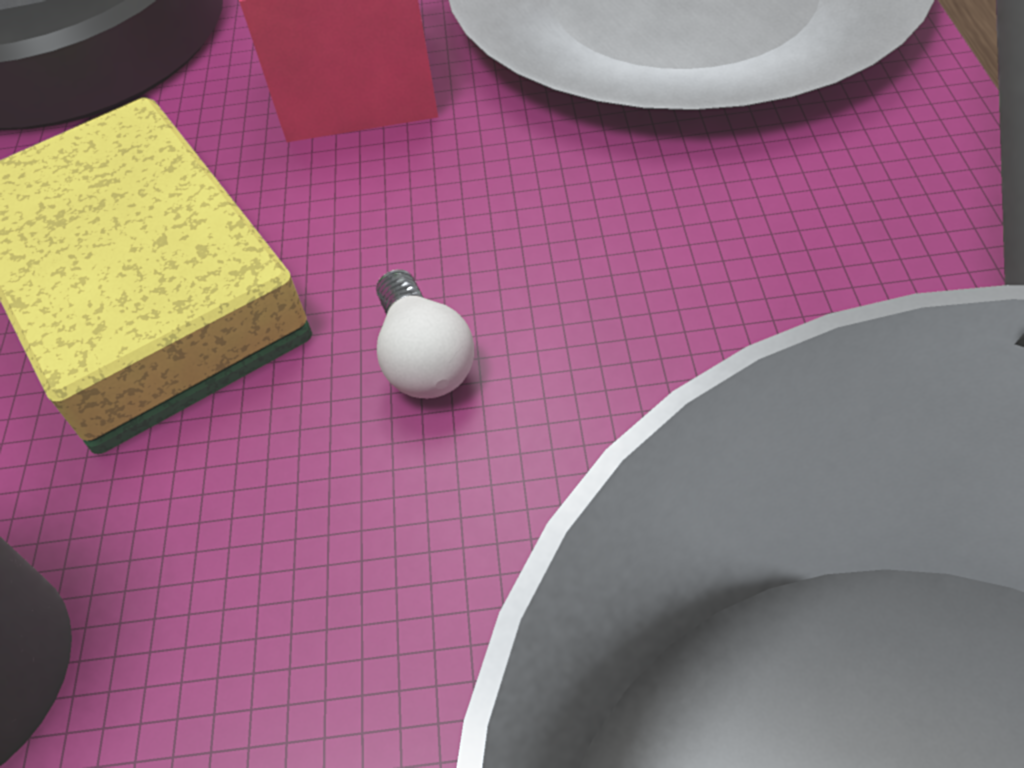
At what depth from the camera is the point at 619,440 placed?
0.469 feet

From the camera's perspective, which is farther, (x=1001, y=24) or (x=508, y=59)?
(x=508, y=59)

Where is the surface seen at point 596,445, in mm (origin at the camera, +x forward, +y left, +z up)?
(256, -23, -16)

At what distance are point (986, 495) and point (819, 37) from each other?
206 millimetres

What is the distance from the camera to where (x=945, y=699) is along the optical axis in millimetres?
205

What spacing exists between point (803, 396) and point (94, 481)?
0.192m

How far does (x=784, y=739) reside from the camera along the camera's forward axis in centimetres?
20.3

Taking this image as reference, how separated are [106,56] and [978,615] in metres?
0.331

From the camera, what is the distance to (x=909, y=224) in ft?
0.967

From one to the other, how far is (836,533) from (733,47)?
0.210m

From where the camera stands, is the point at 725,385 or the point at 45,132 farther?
the point at 45,132

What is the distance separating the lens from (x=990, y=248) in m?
0.286

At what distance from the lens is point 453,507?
0.813 ft

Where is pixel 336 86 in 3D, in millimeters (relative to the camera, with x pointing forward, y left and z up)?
(329, 60, 102)

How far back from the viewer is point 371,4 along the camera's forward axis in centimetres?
30.8

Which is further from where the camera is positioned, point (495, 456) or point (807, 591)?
point (495, 456)

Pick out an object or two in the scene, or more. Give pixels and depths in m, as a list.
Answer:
- sponge (135, 275): 0.269 m

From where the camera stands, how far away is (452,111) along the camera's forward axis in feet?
1.138
